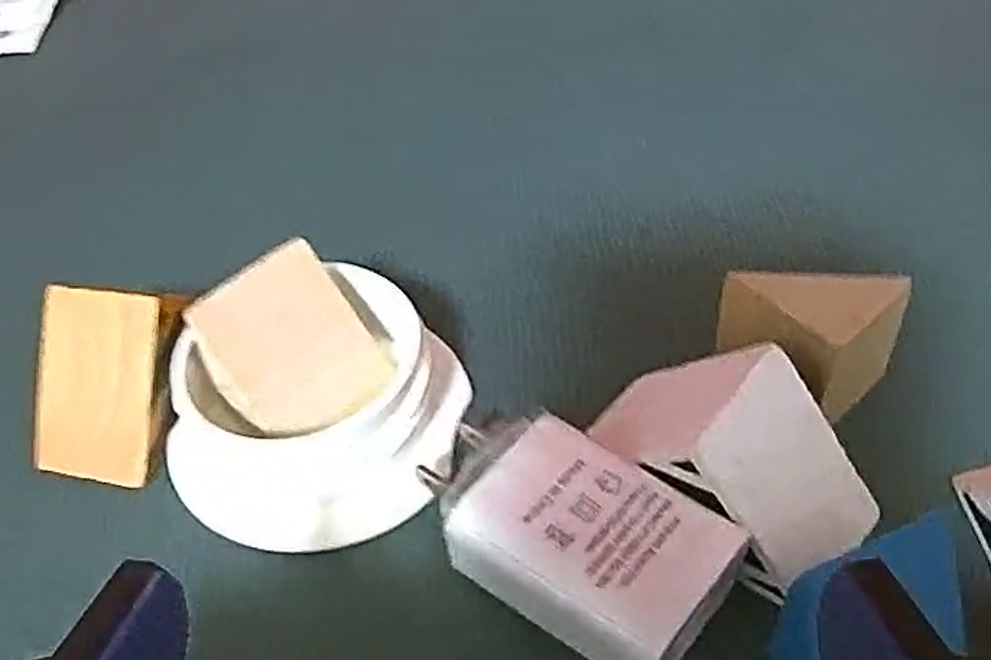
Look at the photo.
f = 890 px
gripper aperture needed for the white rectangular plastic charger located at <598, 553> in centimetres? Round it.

3 cm

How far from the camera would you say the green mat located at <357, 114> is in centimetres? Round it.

28 cm

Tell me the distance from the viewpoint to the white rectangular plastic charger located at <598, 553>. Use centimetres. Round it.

14 cm

